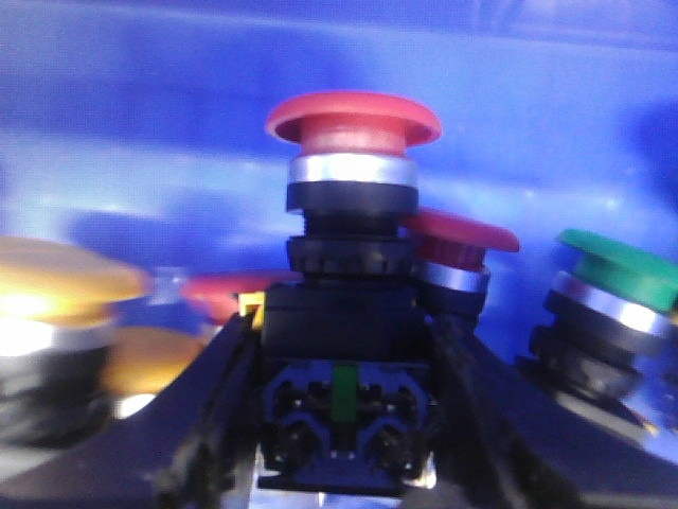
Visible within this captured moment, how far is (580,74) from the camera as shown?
172mm

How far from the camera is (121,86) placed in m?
0.181

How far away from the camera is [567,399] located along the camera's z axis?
0.140 m

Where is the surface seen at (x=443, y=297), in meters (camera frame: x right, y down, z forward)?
(0.029, 0.019, 0.146)

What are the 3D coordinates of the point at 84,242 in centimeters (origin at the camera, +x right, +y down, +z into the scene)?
(-8.9, 0.4, 18.3)

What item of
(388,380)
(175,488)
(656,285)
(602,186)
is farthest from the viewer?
(602,186)

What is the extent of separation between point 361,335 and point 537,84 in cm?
11.3

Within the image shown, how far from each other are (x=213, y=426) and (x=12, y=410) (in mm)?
67

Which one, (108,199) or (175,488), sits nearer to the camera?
(175,488)

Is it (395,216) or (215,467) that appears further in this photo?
(395,216)

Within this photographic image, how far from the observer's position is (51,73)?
0.596 feet

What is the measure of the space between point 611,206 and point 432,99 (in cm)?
6.8

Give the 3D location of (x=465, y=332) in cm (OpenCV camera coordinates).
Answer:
(2.7, 2.2, 11.2)

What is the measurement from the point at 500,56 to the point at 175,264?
0.428 ft

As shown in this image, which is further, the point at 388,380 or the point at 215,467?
the point at 388,380

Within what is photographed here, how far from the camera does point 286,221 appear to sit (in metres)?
0.180

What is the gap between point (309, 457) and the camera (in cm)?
10.6

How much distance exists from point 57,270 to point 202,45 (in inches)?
3.67

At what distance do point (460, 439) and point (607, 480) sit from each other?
0.038m

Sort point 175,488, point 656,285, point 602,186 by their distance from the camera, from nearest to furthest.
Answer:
point 175,488 → point 656,285 → point 602,186

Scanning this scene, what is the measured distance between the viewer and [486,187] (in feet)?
0.575

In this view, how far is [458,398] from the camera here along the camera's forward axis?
0.319 feet

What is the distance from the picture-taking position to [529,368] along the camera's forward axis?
0.151m
